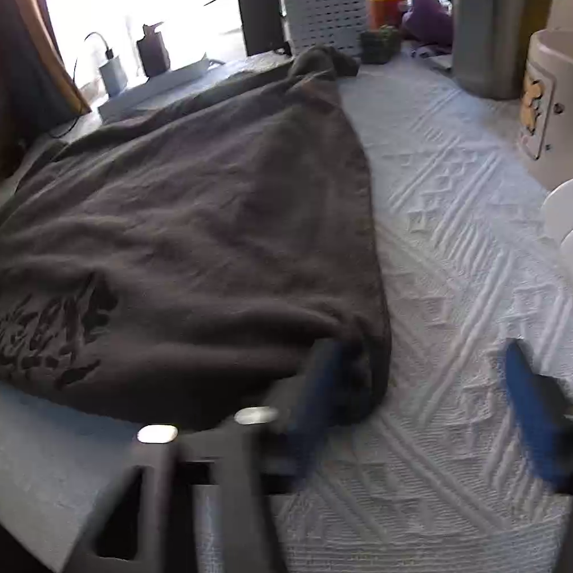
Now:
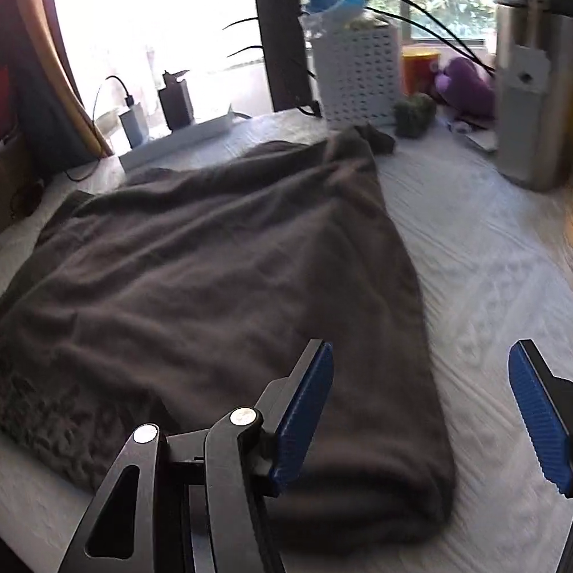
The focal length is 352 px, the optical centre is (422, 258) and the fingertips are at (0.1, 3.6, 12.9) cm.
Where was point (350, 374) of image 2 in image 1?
[290, 239]
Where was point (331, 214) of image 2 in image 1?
[288, 114]
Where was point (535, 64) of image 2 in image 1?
out of view
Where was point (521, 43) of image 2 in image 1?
out of view
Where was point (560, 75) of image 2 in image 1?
out of view
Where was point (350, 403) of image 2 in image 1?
[286, 265]
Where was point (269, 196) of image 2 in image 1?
[231, 105]
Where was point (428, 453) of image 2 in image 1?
[362, 311]
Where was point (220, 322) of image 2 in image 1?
[172, 206]
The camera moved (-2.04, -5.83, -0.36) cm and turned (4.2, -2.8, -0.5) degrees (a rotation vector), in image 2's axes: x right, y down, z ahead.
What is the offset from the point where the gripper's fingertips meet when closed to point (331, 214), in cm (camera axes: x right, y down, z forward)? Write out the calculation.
Same point in image 1: (288, 114)
Lens distortion: too large to triangulate
Estimated depth ≈ 24.4 cm
Right of the camera ≈ -6.5 cm
Down from the camera ≈ -3.2 cm
From the fingertips = (right, down, depth) - fingertips = (-6.5, -3.2, 24.4) - (0.1, 3.6, 12.9) = (-6.6, -6.8, 11.5) cm
Between the fingers? no
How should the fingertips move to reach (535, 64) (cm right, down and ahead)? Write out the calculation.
Same point in image 1: out of view, so can't triangulate
Estimated depth ≈ 20.1 cm
Right of the camera ≈ 7.5 cm
Down from the camera ≈ -13.0 cm
From the fingertips = (right, down, depth) - fingertips = (7.5, -13.0, 20.1) - (0.1, 3.6, 12.9) = (7.4, -16.6, 7.2) cm
Between the fingers? no
